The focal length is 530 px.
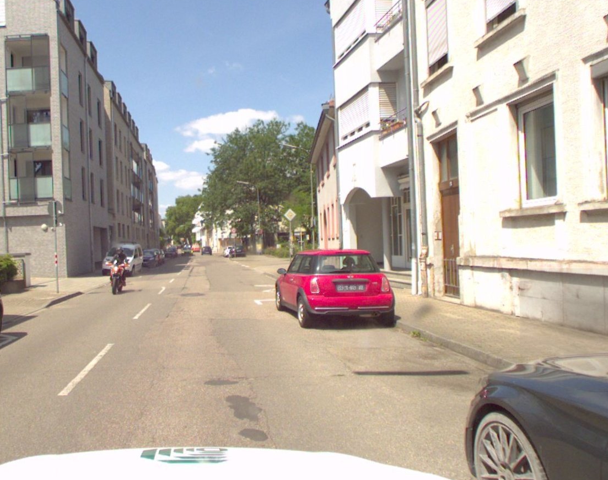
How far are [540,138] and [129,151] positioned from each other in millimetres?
47945

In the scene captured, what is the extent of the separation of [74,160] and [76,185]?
1432mm

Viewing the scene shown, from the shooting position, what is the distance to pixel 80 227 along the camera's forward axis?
95.2ft

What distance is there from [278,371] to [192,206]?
71457 mm

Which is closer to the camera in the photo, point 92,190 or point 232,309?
point 232,309

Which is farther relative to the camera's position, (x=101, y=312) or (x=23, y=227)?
(x=23, y=227)

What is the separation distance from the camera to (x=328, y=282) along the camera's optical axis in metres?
9.91

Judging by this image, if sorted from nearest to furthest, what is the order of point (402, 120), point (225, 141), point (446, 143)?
point (446, 143)
point (402, 120)
point (225, 141)

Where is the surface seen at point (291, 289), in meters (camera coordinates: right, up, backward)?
(-0.35, -0.98, -10.89)

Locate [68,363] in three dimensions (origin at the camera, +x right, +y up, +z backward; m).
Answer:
(-3.22, -1.68, -6.77)

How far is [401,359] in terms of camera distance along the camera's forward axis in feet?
24.7

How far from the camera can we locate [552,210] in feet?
30.1

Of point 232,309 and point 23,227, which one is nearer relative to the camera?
point 232,309

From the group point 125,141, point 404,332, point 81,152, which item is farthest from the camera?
point 125,141

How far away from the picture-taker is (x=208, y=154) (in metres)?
70.2

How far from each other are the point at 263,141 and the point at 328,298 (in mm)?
61110

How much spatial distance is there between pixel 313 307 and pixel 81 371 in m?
4.58

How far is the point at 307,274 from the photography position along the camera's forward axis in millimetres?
10009

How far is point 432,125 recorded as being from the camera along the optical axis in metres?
13.2

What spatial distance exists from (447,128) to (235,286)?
9895 mm

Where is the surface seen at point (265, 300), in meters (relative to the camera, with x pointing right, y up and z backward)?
(-1.16, -1.63, -14.81)

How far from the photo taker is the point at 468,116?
11.7 meters

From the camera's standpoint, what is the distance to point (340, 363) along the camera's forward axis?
7196mm
